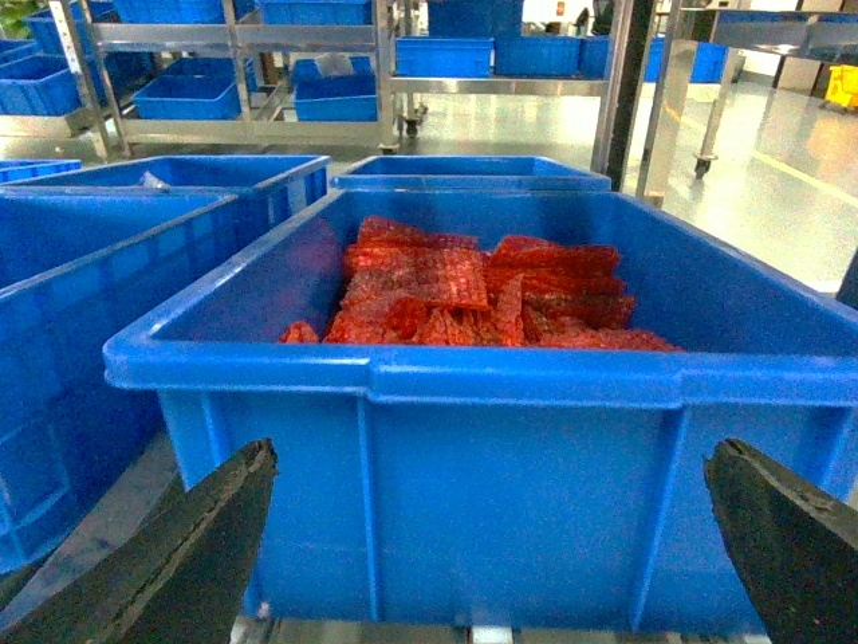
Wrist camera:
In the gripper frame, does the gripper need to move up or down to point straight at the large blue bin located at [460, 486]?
Down
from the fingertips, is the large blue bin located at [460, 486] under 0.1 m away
No
